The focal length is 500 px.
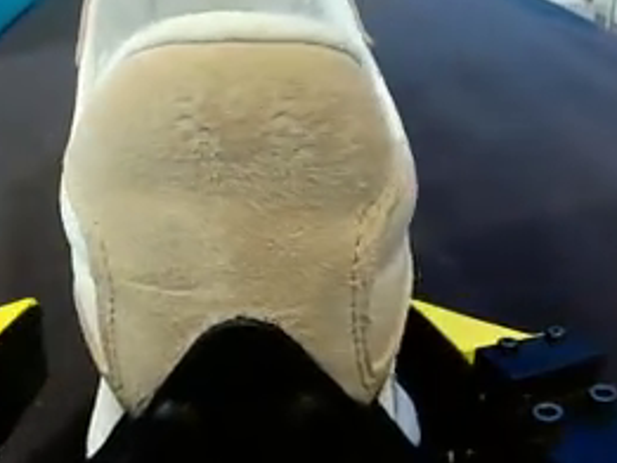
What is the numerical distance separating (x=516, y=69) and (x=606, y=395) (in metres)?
0.332

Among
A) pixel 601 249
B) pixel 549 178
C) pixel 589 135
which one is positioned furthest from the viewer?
pixel 589 135

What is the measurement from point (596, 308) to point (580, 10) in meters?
3.544

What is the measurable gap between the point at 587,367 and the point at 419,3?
1.570 feet

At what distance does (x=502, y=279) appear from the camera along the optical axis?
190 mm

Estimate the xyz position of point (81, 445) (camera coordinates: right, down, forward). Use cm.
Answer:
(-6.3, 6.8, 13.0)

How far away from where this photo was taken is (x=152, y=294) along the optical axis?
0.251 ft

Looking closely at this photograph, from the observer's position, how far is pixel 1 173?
229mm

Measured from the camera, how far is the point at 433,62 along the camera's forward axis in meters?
0.351

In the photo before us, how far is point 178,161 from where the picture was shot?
0.072 meters

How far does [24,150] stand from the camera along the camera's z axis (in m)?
0.249

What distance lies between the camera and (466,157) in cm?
25.6

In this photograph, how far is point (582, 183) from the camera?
238mm

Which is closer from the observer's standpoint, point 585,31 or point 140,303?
point 140,303

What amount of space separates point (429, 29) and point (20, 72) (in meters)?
0.353

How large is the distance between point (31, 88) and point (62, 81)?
0.94 inches

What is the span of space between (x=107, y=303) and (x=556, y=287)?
0.171 metres

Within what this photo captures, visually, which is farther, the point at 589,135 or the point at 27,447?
the point at 589,135

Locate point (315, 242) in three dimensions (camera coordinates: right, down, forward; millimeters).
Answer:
(1, 2, 78)

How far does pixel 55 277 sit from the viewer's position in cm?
18.1

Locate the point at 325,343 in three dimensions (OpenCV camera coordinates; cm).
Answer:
(0.3, 1.9, 8.1)

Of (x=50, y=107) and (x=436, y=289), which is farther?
(x=50, y=107)

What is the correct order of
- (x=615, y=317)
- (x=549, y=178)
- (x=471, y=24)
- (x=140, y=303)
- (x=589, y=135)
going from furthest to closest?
(x=471, y=24) → (x=589, y=135) → (x=549, y=178) → (x=615, y=317) → (x=140, y=303)
